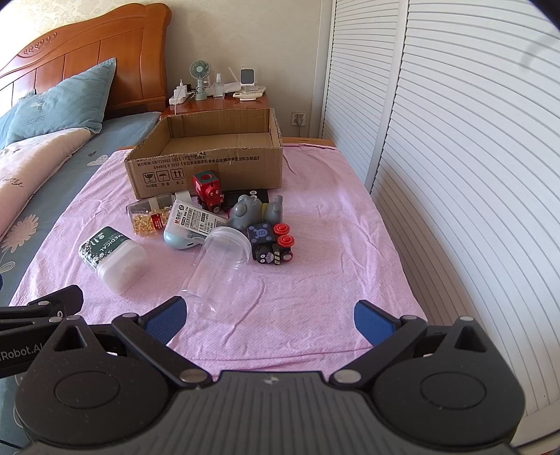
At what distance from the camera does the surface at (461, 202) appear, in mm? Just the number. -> 394
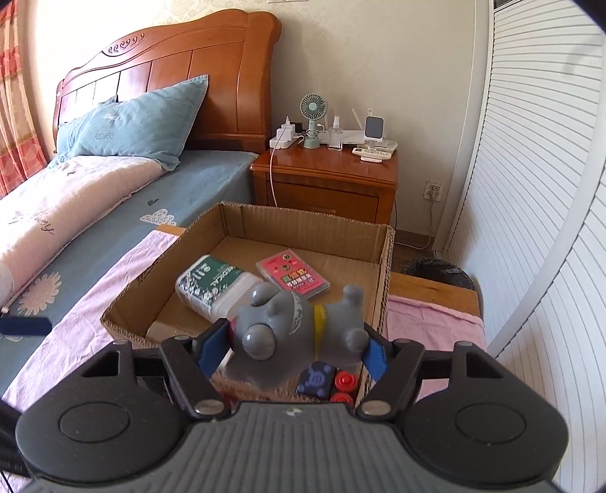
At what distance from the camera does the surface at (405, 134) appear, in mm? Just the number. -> 1028
